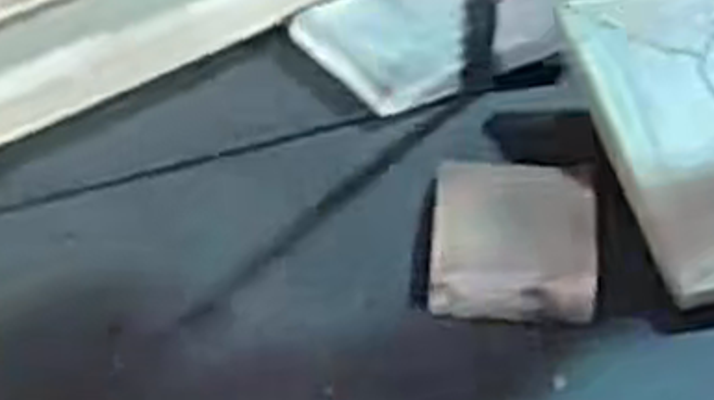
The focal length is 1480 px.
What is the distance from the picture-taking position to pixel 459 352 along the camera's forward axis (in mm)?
514

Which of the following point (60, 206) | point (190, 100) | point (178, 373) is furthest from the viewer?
point (190, 100)

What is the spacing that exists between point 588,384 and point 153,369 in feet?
0.48

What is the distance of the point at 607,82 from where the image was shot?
57.5 centimetres

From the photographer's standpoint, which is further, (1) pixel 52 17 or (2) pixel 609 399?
(1) pixel 52 17

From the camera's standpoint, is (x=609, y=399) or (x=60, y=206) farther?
(x=60, y=206)

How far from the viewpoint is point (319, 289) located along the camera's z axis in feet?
1.74

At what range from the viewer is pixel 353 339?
514 mm

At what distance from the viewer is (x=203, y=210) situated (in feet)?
1.84

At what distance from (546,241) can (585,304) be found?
0.03 m

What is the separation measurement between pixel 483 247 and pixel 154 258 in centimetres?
11.8

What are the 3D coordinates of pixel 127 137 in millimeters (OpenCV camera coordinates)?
(-89, -24, 587)

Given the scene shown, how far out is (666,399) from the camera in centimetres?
49.7

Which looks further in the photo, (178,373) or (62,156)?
(62,156)

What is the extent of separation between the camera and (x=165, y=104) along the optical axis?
0.60m

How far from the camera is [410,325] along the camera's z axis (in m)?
0.52

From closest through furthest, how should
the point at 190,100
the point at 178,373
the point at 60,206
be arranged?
the point at 178,373 → the point at 60,206 → the point at 190,100

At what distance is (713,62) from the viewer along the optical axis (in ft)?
1.91

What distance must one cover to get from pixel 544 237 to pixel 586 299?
30mm

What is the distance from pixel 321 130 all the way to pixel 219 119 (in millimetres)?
41

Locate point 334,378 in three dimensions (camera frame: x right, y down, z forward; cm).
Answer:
(-0.7, 6.0, 50.2)

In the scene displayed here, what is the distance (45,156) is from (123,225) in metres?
0.05

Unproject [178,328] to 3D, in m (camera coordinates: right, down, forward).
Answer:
(-0.060, 0.044, 0.507)
